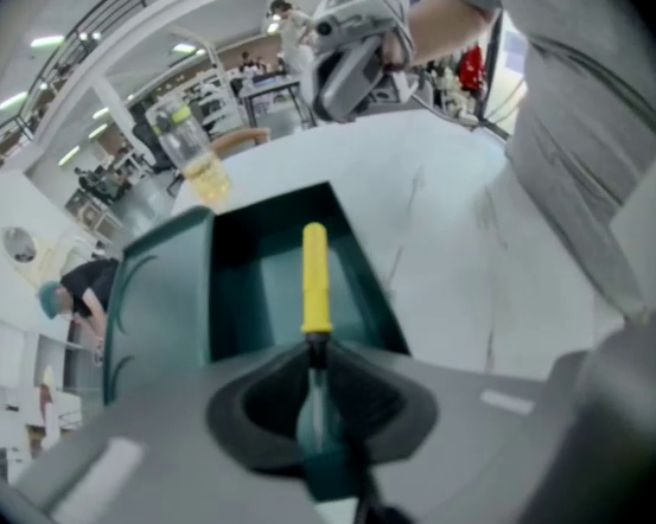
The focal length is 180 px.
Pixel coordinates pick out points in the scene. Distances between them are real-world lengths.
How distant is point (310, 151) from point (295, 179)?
3.61 inches

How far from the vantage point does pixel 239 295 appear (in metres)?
0.18

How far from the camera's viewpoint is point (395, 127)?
32.8cm

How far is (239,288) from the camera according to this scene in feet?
0.59

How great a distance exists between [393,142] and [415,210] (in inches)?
7.19

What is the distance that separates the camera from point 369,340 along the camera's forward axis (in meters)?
0.15

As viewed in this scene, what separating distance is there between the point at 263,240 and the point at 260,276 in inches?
1.87

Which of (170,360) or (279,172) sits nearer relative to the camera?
(170,360)

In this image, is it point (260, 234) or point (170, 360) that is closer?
point (170, 360)

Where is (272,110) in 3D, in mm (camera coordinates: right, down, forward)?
(-1082, -3052, 2814)

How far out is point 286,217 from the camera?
0.19m

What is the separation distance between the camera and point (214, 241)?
145mm

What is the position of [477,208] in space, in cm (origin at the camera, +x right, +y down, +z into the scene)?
(20.7, -7.2, 20.3)

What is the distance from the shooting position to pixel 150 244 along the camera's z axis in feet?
0.46

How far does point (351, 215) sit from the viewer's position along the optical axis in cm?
22.0

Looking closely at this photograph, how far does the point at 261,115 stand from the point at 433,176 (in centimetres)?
415.0

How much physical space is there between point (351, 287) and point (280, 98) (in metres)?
4.17

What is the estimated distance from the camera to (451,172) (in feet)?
0.79

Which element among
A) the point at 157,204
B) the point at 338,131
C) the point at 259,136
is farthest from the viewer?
the point at 157,204

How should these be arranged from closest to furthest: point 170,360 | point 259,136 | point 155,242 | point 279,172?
point 170,360, point 155,242, point 279,172, point 259,136

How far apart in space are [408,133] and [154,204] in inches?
122.88

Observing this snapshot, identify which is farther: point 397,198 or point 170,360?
point 397,198

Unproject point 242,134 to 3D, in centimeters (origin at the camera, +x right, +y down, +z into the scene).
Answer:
(-35.0, -53.2, 59.5)
